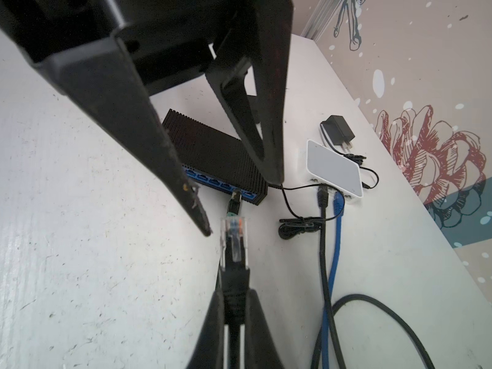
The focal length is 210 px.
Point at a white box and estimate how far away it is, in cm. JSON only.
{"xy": [333, 166], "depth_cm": 32.4}
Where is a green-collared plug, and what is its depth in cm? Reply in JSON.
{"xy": [234, 204], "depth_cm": 23.6}
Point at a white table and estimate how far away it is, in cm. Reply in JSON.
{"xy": [36, 224], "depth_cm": 17.5}
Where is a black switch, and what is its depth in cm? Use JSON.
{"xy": [212, 150], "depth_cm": 24.7}
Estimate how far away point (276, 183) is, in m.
0.12
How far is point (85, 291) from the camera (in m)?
0.17
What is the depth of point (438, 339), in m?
0.27
